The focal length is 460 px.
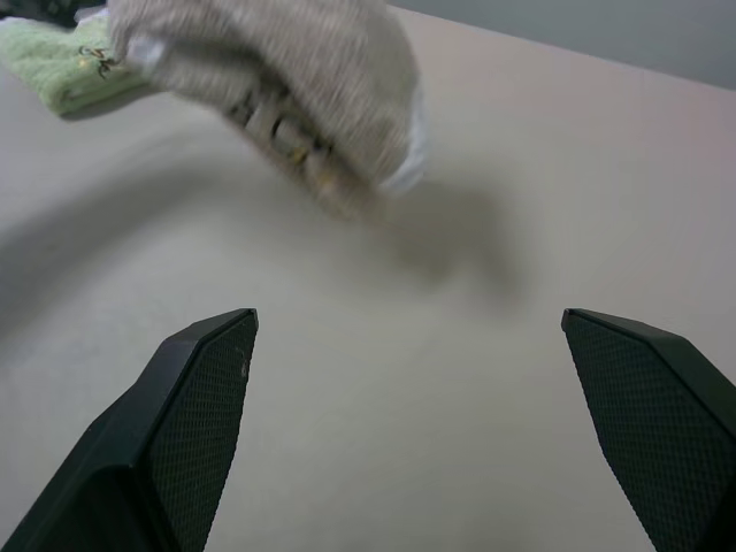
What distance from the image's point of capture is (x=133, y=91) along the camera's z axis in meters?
0.446

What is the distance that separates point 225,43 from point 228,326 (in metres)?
0.146

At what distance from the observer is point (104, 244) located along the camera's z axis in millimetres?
291

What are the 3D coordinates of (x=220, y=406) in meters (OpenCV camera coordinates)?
(-0.025, 0.023, 0.079)

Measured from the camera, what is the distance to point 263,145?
211mm

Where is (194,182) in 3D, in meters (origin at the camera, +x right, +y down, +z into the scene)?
(-0.123, -0.069, 0.337)

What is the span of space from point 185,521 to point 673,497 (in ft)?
0.233

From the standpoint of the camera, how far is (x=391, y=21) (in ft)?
0.667

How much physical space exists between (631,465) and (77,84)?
1.597 ft

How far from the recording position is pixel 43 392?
0.723 feet

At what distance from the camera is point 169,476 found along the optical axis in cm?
6.1

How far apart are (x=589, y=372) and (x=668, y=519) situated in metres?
0.031

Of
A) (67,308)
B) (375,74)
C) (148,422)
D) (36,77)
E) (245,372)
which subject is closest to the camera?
(148,422)

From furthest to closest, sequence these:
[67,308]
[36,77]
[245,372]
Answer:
[36,77] → [67,308] → [245,372]

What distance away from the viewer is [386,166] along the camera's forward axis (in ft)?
0.646

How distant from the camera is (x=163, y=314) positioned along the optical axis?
0.252 meters

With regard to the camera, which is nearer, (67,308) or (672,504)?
(672,504)

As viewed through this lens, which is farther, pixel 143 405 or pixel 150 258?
pixel 150 258

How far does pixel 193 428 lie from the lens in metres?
0.068

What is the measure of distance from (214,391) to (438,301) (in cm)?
19.5

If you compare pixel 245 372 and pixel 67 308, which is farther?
pixel 67 308

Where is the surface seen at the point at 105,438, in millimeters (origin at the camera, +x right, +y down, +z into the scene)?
(-33, 21, 59)

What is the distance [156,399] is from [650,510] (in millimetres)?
77
